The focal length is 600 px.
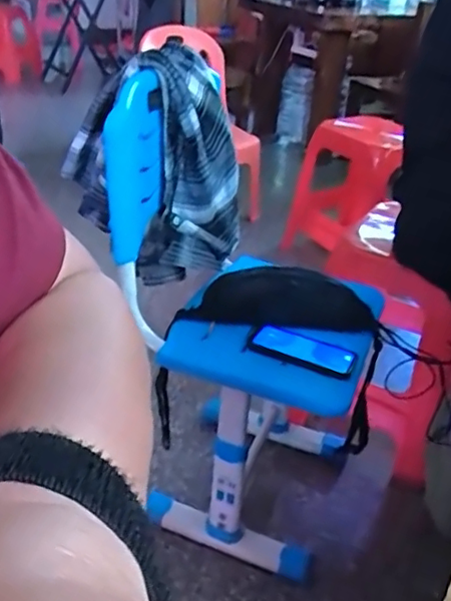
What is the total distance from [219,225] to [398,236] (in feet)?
1.248

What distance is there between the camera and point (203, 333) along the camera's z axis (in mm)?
1007

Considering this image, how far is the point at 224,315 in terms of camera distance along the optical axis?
1.019 meters

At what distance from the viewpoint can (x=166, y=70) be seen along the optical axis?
936 millimetres

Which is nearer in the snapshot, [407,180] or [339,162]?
[407,180]

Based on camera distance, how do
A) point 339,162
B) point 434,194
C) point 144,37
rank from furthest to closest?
point 339,162
point 144,37
point 434,194

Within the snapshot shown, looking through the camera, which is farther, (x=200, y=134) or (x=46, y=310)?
(x=200, y=134)

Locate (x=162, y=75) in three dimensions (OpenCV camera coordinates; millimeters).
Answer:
(-99, -355, 940)

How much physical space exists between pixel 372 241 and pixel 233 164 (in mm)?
348

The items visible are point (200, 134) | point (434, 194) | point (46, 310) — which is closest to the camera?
point (46, 310)

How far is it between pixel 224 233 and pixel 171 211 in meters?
0.106

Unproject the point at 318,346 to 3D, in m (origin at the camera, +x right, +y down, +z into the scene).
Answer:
(0.148, 0.073, 0.969)

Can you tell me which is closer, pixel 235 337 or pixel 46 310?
pixel 46 310

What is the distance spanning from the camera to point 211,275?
1.085m

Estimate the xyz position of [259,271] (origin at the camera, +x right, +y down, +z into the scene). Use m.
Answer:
(0.057, -0.049, 1.031)

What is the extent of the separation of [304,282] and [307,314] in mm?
53

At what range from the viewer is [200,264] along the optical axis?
42.03 inches

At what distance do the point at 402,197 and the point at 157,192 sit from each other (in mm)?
480

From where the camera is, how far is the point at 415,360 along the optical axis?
1.037m

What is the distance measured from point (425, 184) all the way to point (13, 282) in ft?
3.221

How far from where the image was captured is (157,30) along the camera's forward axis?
7.989 feet

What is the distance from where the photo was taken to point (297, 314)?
1.005 m

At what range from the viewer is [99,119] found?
987 mm
